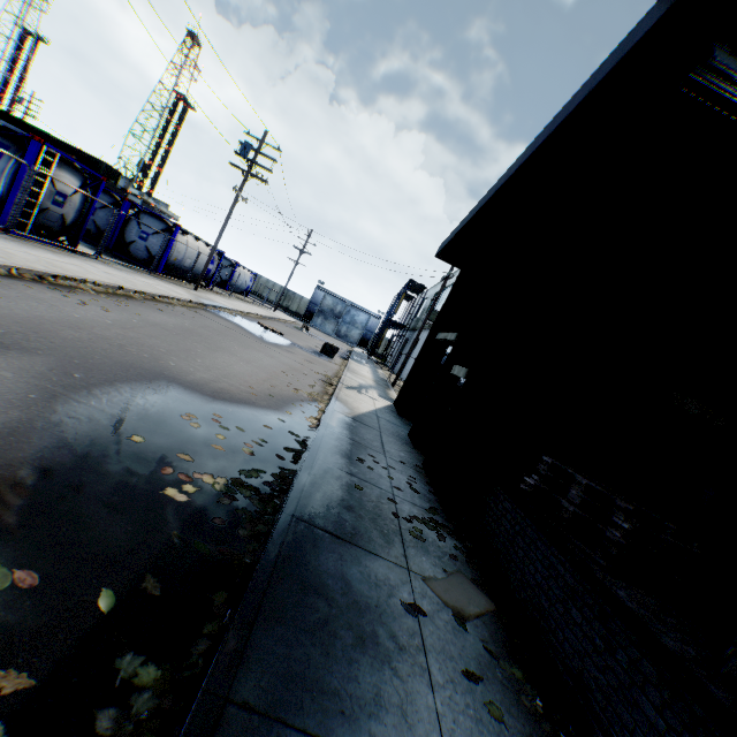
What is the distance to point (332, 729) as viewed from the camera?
202cm

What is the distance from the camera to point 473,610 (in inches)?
147

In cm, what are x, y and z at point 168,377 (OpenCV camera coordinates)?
(-357, 15, 659)

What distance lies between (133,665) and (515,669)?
2963 millimetres

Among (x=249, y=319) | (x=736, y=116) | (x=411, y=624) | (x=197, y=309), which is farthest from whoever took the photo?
(x=249, y=319)

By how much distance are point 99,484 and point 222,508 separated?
3.60ft

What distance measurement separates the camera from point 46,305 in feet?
23.5

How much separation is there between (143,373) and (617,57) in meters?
7.50

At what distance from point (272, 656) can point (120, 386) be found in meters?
4.54

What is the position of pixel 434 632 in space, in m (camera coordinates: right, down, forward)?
(0.57, 2.26, 3.15)

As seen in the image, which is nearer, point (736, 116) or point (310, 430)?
point (736, 116)

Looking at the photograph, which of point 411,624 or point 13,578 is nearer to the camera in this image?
point 13,578

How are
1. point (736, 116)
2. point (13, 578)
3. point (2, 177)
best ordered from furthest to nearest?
point (2, 177), point (736, 116), point (13, 578)

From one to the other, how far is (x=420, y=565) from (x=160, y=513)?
2.72 meters

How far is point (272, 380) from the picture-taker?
33.2 ft

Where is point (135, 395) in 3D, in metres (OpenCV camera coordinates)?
(-3.32, 0.39, 5.25)

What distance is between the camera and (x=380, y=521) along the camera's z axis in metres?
4.67

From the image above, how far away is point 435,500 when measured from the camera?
6414mm

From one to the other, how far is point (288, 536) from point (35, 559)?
1.81 meters

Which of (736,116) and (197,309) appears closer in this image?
(736,116)

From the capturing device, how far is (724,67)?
10.6 feet

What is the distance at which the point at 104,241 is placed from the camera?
578 inches

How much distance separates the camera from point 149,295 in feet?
43.6
